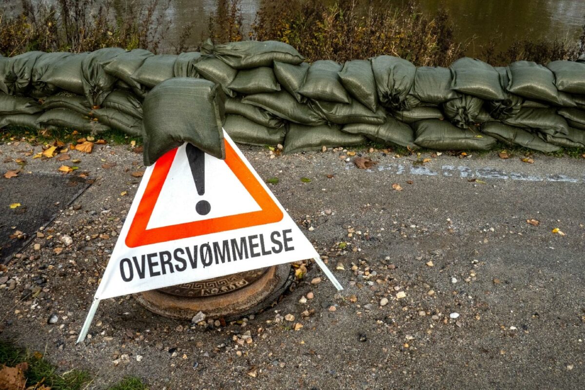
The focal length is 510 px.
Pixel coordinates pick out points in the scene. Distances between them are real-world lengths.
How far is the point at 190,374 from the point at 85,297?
1.04 m

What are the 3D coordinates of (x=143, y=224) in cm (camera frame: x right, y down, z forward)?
(-80, 16, 271)

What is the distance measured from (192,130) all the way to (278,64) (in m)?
2.50

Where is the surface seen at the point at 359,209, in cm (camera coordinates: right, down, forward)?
(57, 12, 433)

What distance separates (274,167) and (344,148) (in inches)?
32.5

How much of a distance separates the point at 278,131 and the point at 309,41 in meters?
2.38

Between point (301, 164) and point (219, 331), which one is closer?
point (219, 331)

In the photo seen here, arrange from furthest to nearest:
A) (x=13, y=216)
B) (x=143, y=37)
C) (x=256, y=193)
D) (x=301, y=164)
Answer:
(x=143, y=37), (x=301, y=164), (x=13, y=216), (x=256, y=193)

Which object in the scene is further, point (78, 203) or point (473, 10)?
point (473, 10)

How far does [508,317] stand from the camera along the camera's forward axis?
315 centimetres

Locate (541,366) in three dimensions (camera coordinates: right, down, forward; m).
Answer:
(1.38, 0.96, 2.81)

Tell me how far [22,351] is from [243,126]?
3028 mm

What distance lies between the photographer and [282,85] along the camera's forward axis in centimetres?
506

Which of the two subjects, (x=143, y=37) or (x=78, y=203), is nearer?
(x=78, y=203)

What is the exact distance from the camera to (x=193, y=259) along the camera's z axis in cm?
282

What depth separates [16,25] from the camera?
7285mm

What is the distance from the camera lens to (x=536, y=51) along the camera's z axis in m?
7.38

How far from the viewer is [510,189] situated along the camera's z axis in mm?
4629

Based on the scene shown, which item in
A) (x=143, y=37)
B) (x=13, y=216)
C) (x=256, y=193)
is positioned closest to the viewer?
(x=256, y=193)

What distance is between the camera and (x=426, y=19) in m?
8.41

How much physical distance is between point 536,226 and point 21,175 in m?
4.70

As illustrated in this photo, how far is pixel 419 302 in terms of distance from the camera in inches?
129

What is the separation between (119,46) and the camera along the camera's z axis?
723cm
